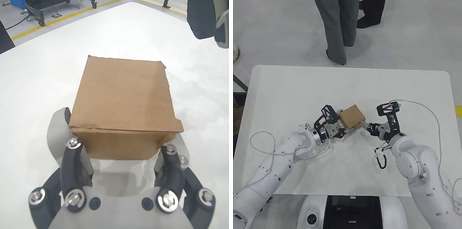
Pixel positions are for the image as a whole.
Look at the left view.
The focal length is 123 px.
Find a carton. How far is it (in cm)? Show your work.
Pixel: (125, 100)
Edge pixels: (73, 105), (174, 113)
Apparent span = √((174 - 73)² + (113 - 105)²) = 101 px
Real span ≈ 7.8 cm
Distance = focal length · real span / apparent span = 123 · 7.8 / 101 = 9.5 cm
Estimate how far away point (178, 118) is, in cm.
19.7
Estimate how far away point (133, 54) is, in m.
0.27
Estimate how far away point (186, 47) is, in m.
0.33
